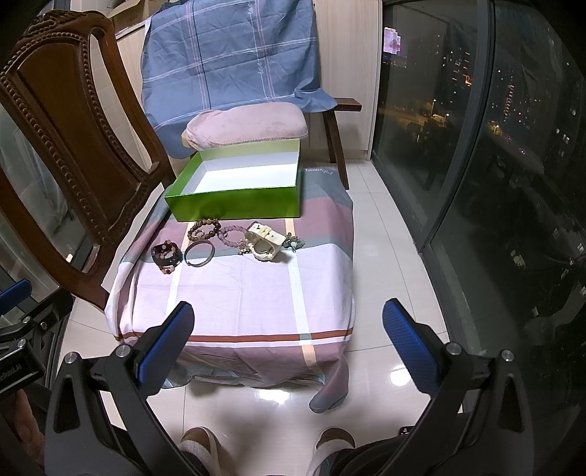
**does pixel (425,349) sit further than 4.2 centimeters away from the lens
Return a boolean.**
True

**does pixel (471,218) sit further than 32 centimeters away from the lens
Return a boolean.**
True

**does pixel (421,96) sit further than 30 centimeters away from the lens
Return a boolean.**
True

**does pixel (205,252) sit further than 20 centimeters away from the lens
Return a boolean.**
True

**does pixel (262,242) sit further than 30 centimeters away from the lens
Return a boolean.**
True

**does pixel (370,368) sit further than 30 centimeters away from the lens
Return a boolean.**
True

